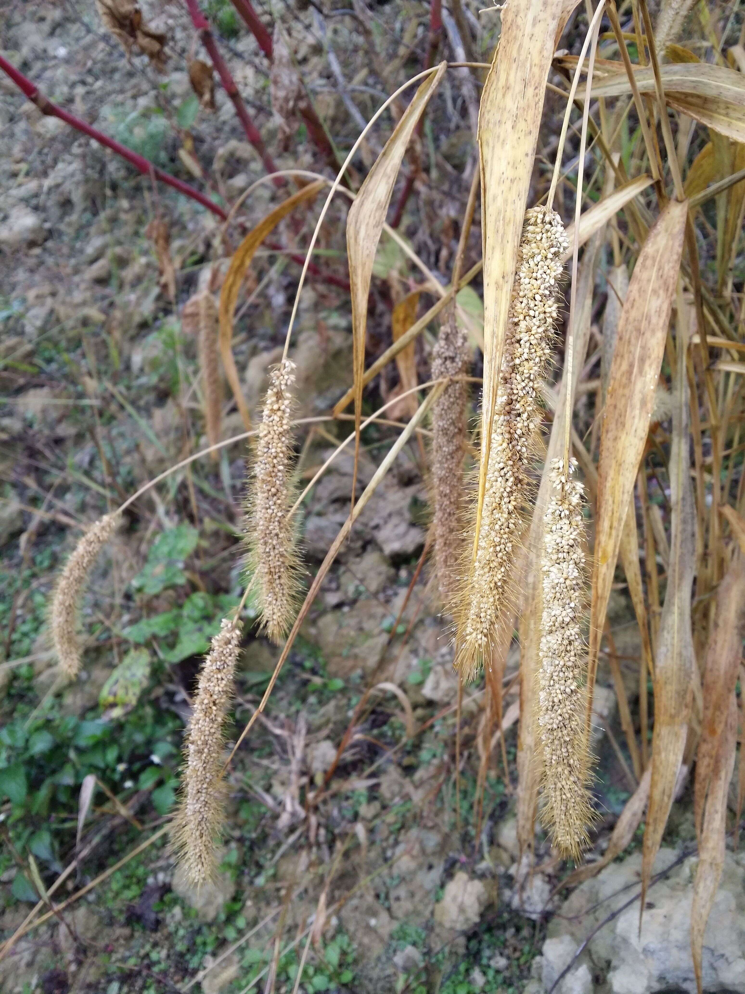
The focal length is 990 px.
Operator: farther from camera: the green leaf seen at x=126, y=682 or the yellow dried leaf seen at x=673, y=626?
A: the yellow dried leaf
B: the green leaf
Robot: B
Operator: farther from camera: pixel x=496, y=832 or the seed head bristle seen at x=511, y=433?
A: the seed head bristle seen at x=511, y=433
B: pixel x=496, y=832
Robot: B
Operator: farther from camera: pixel x=295, y=841 or pixel x=528, y=349?
A: pixel x=528, y=349
B: pixel x=295, y=841
Robot: B
Operator: What's the camera depth reading for pixel x=43, y=432?
A: 71.6 centimeters
B: 19.6 centimeters
C: 37.5 centimeters
Robot: A
